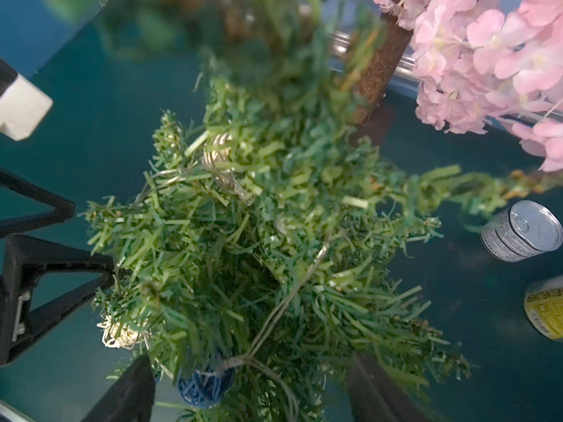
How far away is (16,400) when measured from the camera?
0.327 meters

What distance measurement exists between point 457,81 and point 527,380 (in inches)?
16.52

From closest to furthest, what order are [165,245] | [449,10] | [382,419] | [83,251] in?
1. [382,419]
2. [165,245]
3. [83,251]
4. [449,10]

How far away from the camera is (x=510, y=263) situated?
534 mm

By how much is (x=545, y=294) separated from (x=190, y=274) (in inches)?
21.64

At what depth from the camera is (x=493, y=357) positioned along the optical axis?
462 mm

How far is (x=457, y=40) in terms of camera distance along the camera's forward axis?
0.249 m

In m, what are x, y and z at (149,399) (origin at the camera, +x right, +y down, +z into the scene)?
(-0.045, 0.059, 0.093)

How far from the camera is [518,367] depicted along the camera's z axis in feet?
1.518

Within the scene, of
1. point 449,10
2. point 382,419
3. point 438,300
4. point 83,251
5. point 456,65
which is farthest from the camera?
point 438,300

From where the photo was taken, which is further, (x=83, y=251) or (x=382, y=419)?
(x=83, y=251)

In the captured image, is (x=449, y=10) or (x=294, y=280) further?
(x=449, y=10)

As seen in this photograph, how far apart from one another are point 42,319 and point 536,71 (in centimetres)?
34.9

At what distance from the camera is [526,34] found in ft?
0.749

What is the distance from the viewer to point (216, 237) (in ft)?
0.450

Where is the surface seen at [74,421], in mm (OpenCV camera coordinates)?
(-260, 246, 331)

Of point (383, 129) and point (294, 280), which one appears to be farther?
point (383, 129)

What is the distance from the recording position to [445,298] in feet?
1.602

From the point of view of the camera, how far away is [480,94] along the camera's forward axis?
0.268 meters

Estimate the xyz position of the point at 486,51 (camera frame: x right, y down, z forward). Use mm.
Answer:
(150, -111, 238)

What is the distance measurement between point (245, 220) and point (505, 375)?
0.504 m

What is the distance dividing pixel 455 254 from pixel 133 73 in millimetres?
699

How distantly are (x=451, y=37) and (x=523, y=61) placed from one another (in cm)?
5.3
